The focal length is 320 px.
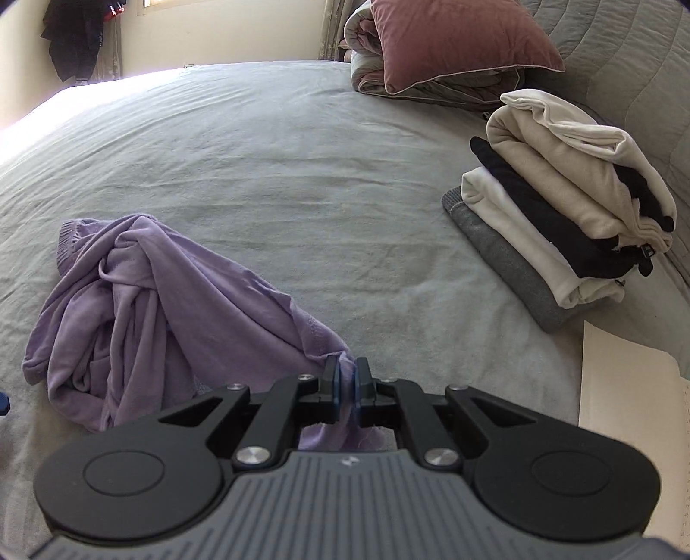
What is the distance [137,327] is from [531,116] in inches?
13.67

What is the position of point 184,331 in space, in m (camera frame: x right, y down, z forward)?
(-0.082, 0.023, 0.146)

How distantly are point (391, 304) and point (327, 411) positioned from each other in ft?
0.533

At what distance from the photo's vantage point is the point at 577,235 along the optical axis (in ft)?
0.645

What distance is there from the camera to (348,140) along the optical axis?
0.469 meters

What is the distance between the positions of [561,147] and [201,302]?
289mm

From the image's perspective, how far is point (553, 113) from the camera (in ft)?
0.668

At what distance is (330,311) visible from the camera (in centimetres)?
23.7

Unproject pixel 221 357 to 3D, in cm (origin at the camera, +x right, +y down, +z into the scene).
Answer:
(-6.3, 3.6, 15.0)

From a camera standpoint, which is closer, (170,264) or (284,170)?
(170,264)

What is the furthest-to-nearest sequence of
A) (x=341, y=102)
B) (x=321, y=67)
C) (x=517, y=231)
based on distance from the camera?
(x=321, y=67) > (x=341, y=102) > (x=517, y=231)

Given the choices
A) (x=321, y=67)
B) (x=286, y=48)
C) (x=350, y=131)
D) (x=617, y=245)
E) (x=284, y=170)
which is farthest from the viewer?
(x=286, y=48)

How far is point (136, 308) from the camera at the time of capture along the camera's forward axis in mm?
143

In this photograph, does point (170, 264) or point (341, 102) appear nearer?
point (170, 264)

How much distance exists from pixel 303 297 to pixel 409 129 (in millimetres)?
453

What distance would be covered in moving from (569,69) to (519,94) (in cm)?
62.3

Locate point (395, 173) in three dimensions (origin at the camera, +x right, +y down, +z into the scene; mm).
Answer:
(64, -149, 404)

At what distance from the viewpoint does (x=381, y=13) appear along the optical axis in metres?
0.558

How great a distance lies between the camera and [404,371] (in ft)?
0.673

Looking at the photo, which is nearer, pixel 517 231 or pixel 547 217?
pixel 547 217

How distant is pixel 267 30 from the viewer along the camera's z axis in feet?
5.610

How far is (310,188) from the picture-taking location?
1.174 ft

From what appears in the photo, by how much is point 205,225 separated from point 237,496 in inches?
11.61
